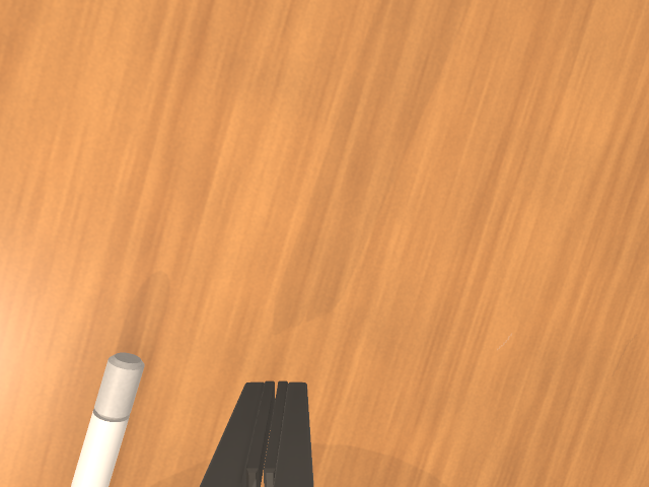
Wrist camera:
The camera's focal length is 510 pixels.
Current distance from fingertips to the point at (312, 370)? Approx. 1.1 cm
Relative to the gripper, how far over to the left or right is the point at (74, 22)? 3.9 cm to the left
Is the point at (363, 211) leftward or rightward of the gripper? Right
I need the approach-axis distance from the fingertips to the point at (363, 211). Approx. 1.4 cm
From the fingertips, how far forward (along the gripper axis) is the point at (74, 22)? Approx. 0.8 cm
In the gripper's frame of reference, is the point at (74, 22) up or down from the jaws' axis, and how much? 7.6 cm up
